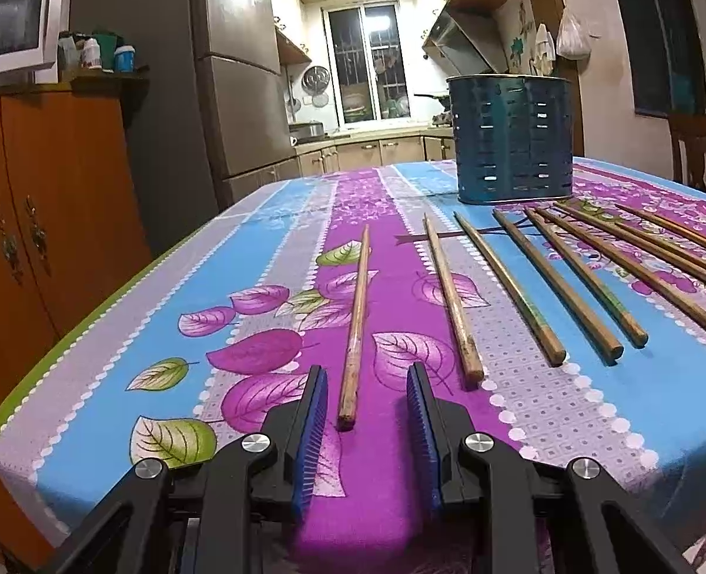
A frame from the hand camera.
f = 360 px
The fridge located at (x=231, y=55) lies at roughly 33 inches from the camera.
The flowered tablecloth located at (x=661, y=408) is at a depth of 4 inches.
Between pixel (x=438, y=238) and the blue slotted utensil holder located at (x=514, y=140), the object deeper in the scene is the blue slotted utensil holder located at (x=514, y=140).
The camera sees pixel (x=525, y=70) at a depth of 65 inches.
